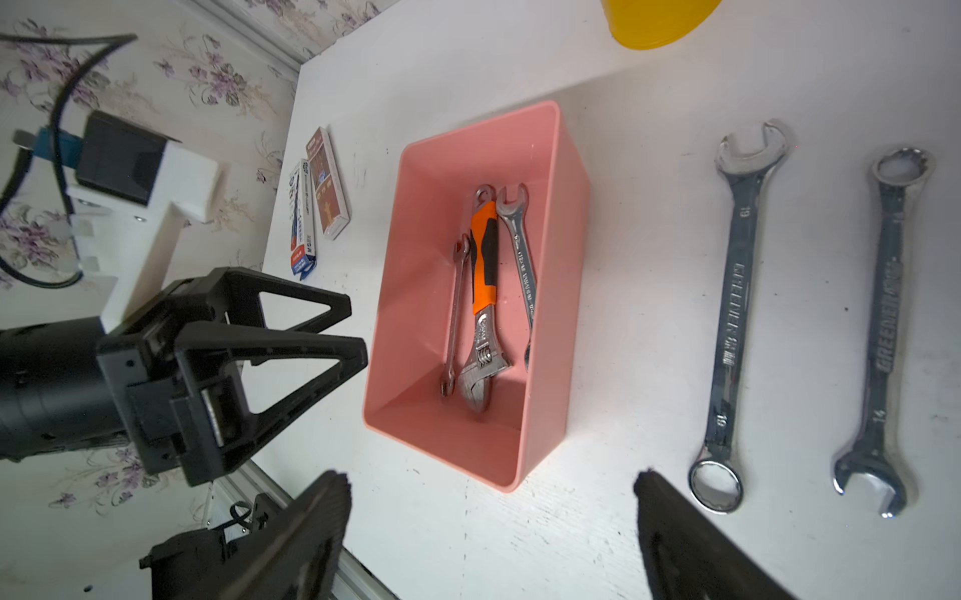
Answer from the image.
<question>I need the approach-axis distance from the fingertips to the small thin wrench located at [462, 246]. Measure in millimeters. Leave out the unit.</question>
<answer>272</answer>
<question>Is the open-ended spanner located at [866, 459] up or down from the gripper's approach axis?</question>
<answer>down</answer>
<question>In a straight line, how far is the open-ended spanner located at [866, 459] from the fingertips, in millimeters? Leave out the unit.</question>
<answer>215</answer>
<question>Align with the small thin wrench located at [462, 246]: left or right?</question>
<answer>left</answer>
